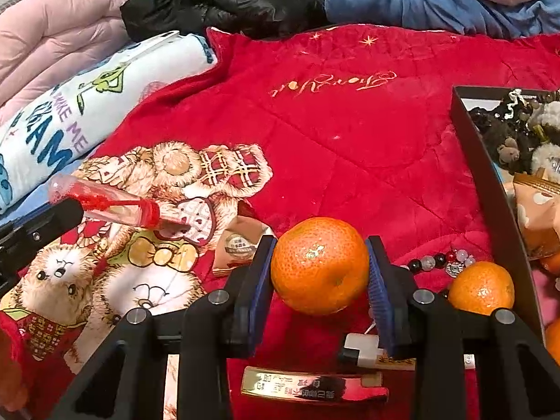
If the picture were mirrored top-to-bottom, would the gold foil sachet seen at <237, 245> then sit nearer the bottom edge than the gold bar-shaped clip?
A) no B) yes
B

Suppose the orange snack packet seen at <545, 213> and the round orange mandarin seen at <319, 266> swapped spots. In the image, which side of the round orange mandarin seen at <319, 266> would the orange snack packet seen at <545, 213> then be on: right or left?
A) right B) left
B

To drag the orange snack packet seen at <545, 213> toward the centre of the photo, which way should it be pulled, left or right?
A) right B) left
B

